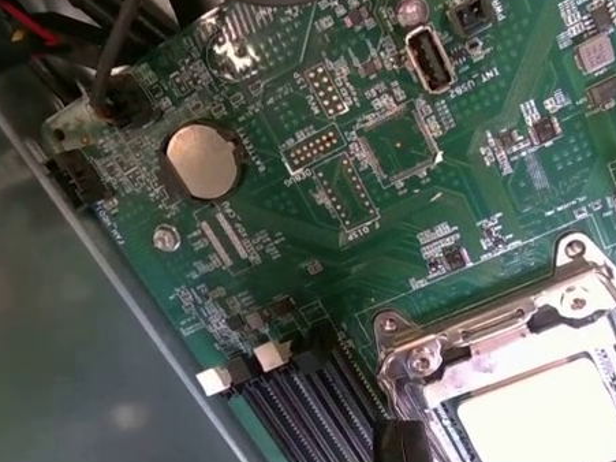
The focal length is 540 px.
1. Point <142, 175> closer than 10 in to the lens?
yes
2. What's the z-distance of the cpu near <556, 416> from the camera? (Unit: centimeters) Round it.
15 cm
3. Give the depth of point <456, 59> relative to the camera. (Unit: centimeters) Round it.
13 cm
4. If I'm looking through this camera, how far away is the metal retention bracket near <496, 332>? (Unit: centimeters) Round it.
14 cm
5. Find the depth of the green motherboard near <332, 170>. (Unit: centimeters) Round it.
15 cm
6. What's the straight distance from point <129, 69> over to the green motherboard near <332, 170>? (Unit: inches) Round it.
2 in
